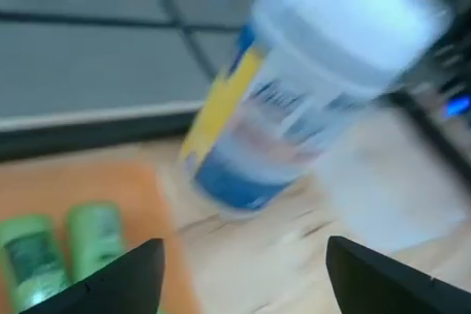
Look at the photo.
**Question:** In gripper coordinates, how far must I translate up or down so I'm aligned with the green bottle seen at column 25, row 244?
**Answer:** down: 49 millimeters

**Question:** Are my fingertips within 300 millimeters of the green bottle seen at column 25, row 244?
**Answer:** yes

